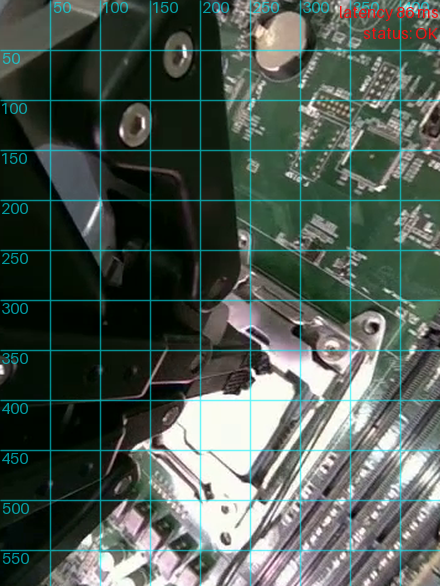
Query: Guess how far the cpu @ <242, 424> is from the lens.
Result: 0.167 m
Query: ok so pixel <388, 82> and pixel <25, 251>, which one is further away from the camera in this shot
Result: Pixel <388, 82>
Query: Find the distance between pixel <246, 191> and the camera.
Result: 0.183 m
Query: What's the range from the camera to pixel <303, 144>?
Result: 0.173 m
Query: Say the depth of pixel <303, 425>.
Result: 0.161 m
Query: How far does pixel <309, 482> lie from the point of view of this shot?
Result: 0.161 m
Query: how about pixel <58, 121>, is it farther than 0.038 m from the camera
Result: Yes
